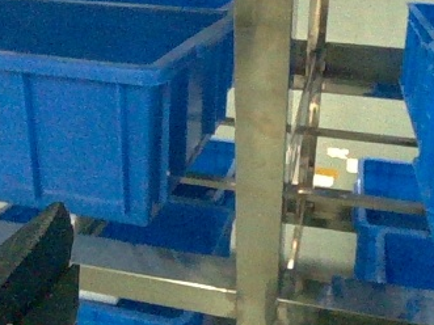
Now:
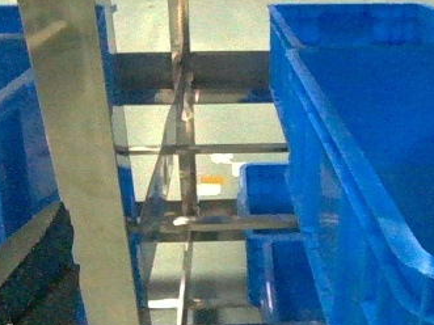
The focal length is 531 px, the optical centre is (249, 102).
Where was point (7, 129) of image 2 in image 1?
[177, 83]
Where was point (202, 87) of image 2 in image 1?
[331, 76]
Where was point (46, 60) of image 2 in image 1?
[247, 13]
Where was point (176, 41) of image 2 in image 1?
[312, 31]
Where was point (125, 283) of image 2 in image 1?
[274, 218]
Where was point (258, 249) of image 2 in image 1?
[370, 239]
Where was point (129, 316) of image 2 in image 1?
[271, 249]
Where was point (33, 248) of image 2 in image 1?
on the gripper
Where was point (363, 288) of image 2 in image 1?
out of view
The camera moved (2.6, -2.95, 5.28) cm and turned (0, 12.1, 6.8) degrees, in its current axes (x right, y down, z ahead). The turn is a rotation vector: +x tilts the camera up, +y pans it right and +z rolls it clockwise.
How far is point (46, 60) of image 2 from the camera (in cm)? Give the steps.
Match in image 1: (247, 13)
Lens distortion: small
Without the rotation = (247, 13) rotated by (0, -12.1, -6.8) degrees = (122, 18)
Parallax in x = 122 - 46 = 76 px
Pixels from centre = 122 - 249 = -127 px
Depth = (focal length · move right - pixels from centre · move ahead) / parallax = (531 · 2.6 - (-127) · 5.28) / 76 = (1380.6 - (-670.56)) / 76 = 2051.16 / 76 = 27.0 cm
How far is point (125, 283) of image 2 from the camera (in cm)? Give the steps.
Match in image 1: (274, 218)
Lens distortion: small
Without the rotation = (274, 218) rotated by (0, -12.1, -6.8) degrees = (175, 222)
Parallax in y = 222 - 283 = -61 px
Pixels from centre = 222 - 102 = 120 px
Depth = (focal length · move down - pixels from centre · move ahead) / parallax = (531 · (-2.95) - 120 · 5.28) / (-61) = (-1566.45 - 633.6) / (-61) = -2200.05 / (-61) = 36.1 cm
